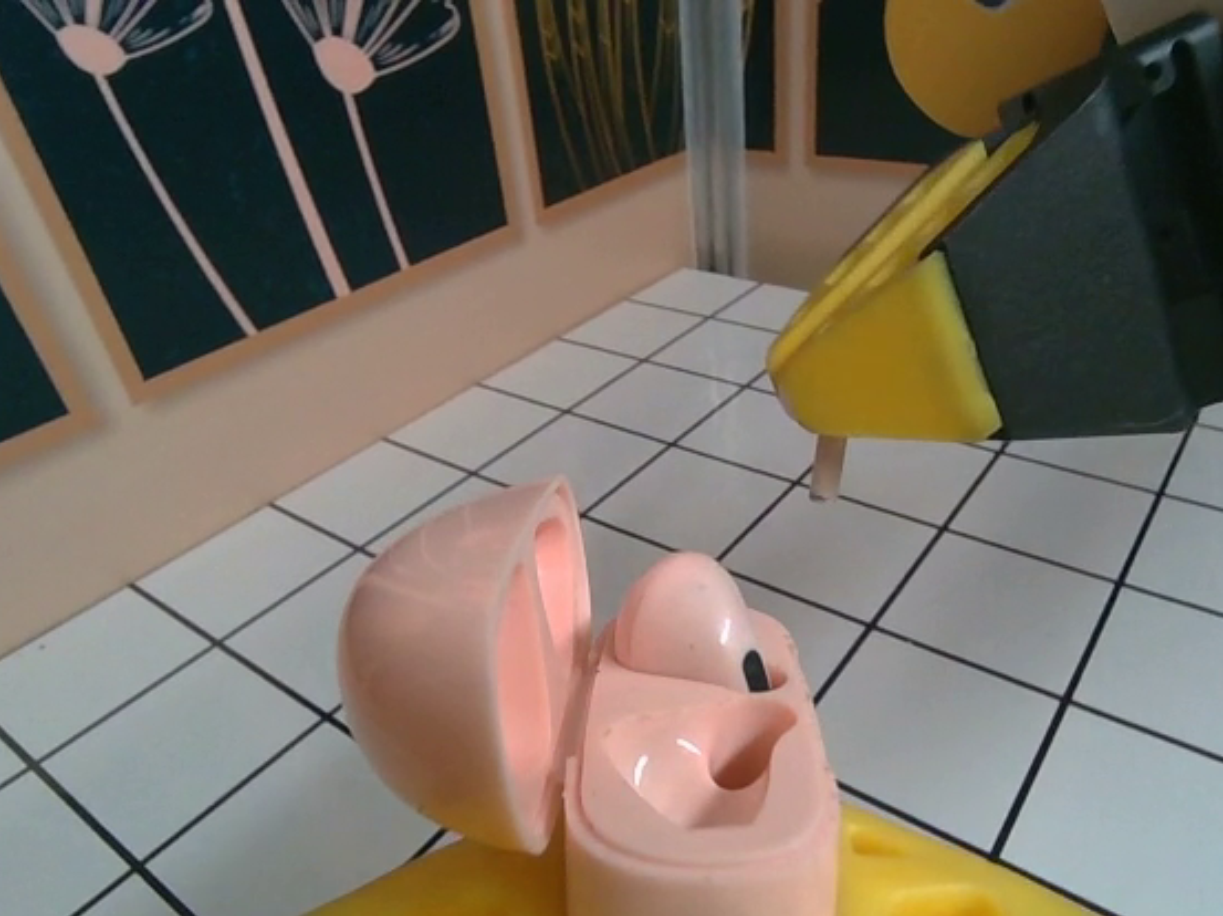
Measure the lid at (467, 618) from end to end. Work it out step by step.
Actual size ~ 2.8 cm
Opposite edges: (440, 822), (483, 498)
Size in pixels = sqrt((483 - 440)**2 + (822 - 498)**2) = 327 px
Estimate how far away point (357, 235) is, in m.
0.59
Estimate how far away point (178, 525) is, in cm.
55.0
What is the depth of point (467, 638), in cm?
6.1
